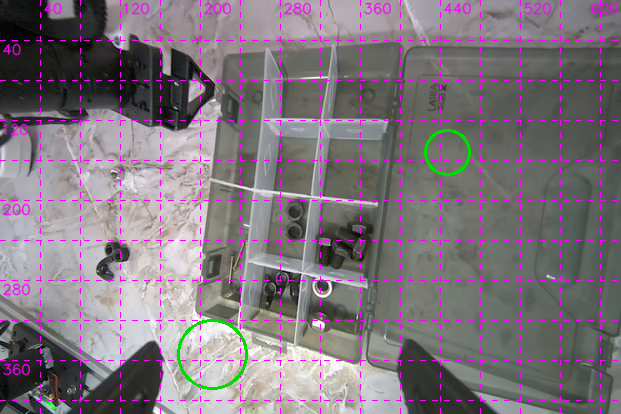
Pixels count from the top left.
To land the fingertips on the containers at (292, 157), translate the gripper 1.7 centimetres to the right, 0.9 centimetres up and 24.9 centimetres forward.
